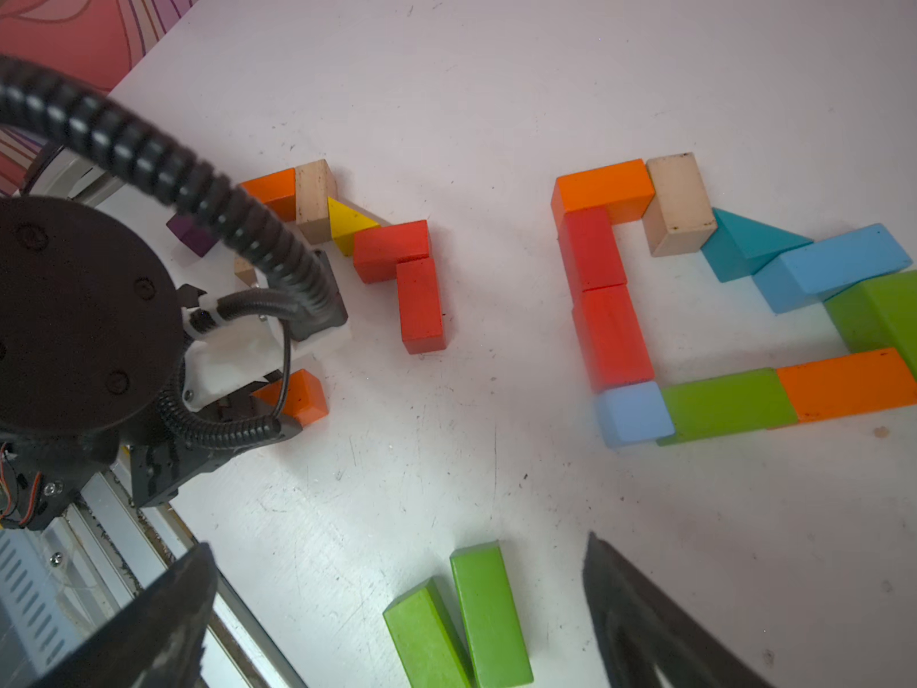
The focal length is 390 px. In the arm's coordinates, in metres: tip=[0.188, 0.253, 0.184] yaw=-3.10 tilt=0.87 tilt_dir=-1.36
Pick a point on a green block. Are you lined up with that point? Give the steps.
Green block: pixel (492, 624)
Going straight down, the gripper lands at: (457, 532)
Gap right in the picture ≈ 0.019 m
Gap up in the picture ≈ -0.042 m
Picture right, in the arm's axes = (cos(yaw), sin(yaw)) = (cos(-3.10), sin(-3.10)) = (-0.999, -0.042)
Picture up, in the arm's axes = (-sin(yaw), cos(yaw)) = (0.042, -0.999)
Move = gap right * picture right + gap up * picture up = 0.019 * (-0.999, -0.042) + (-0.042) * (0.042, -0.999) = (-0.021, 0.041) m
Target = tip + move = (0.188, 0.253) + (-0.021, 0.041) = (0.167, 0.294) m
Length of the move = sqrt((-0.021)^2 + 0.041^2) = 0.046 m
Lined up (within 0.02 m)? 0.046 >= 0.02, so no
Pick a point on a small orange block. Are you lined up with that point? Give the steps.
Small orange block: pixel (862, 383)
Going straight down, the gripper lands at: (457, 532)
Gap right in the picture ≈ 0.231 m
Gap up in the picture ≈ 0.075 m
Picture right, in the arm's axes = (cos(yaw), sin(yaw)) = (cos(-3.10), sin(-3.10)) = (-0.999, -0.042)
Picture up, in the arm's axes = (-sin(yaw), cos(yaw)) = (0.042, -0.999)
Move = gap right * picture right + gap up * picture up = 0.231 * (-0.999, -0.042) + 0.075 * (0.042, -0.999) = (-0.228, -0.085) m
Target = tip + move = (0.188, 0.253) + (-0.228, -0.085) = (-0.040, 0.168) m
Length of the move = sqrt((-0.228)^2 + (-0.085)^2) = 0.243 m
Lined up (within 0.02 m)? 0.243 >= 0.02, so no
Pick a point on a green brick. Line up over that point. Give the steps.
Green brick: pixel (740, 402)
Going straight down, the gripper lands at: (457, 532)
Gap right in the picture ≈ 0.167 m
Gap up in the picture ≈ 0.067 m
Picture right, in the arm's axes = (cos(yaw), sin(yaw)) = (cos(-3.10), sin(-3.10)) = (-0.999, -0.042)
Picture up, in the arm's axes = (-sin(yaw), cos(yaw)) = (0.042, -0.999)
Move = gap right * picture right + gap up * picture up = 0.167 * (-0.999, -0.042) + 0.067 * (0.042, -0.999) = (-0.164, -0.074) m
Target = tip + move = (0.188, 0.253) + (-0.164, -0.074) = (0.024, 0.179) m
Length of the move = sqrt((-0.164)^2 + (-0.074)^2) = 0.180 m
Already lined up (within 0.02 m)? 0.180 >= 0.02, so no
